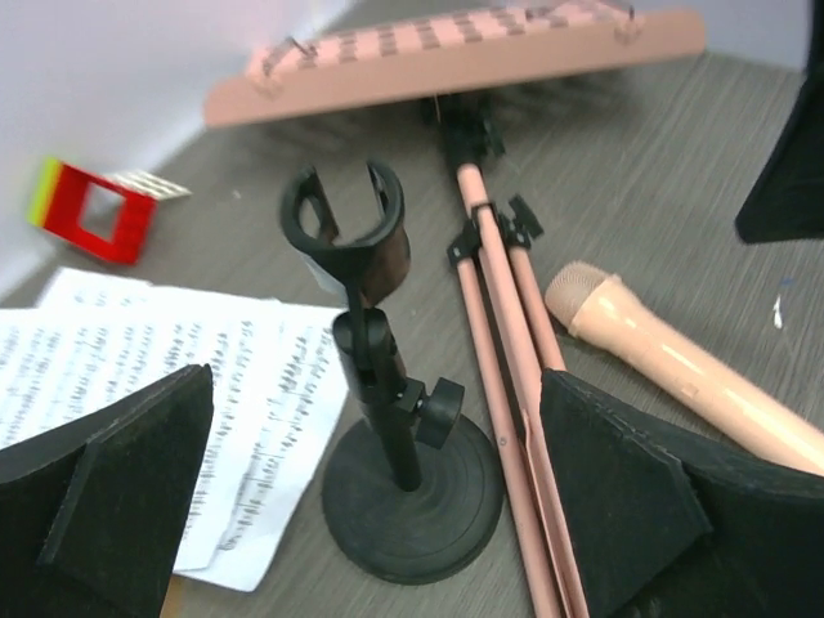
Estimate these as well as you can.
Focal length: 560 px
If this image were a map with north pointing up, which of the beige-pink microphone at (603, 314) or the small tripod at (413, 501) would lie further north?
the beige-pink microphone
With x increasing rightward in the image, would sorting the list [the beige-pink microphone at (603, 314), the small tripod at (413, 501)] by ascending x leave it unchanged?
no
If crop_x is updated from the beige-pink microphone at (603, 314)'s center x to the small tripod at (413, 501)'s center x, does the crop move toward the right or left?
left
